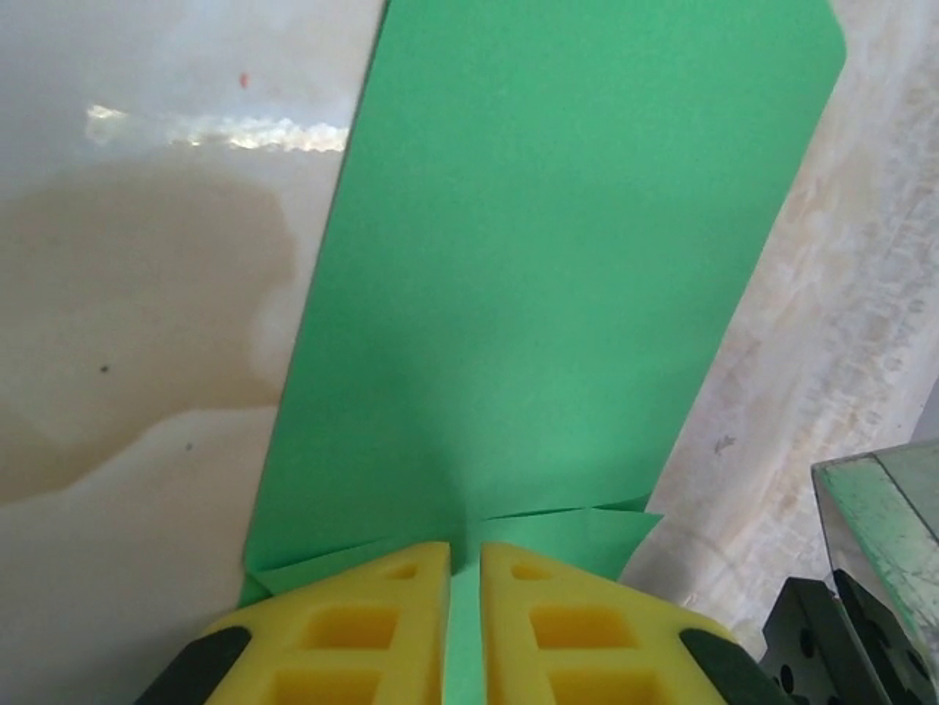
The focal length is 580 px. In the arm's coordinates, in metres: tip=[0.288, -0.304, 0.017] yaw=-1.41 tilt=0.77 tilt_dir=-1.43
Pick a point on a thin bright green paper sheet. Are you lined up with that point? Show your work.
Thin bright green paper sheet: pixel (568, 172)
Going straight down, the gripper lands at: (452, 557)
Offset right in the image ≈ 0.023 m
Offset up in the image ≈ 0.059 m
Image right, in the arm's axes = (cos(yaw), sin(yaw)) = (cos(-1.41), sin(-1.41)) = (0.160, -0.987)
Image up, in the arm's axes = (-sin(yaw), cos(yaw)) = (0.987, 0.160)
Move = offset right × image right + offset up × image up = 0.023 × (0.160, -0.987) + 0.059 × (0.987, 0.160) = (0.062, -0.013) m
Target = tip + move = (0.288, -0.304) + (0.062, -0.013) = (0.350, -0.317) m
Distance to move = √(0.062² + (-0.013)²) = 0.063 m
Lined up (within 0.02 m)? 0.063 ≥ 0.02, so no
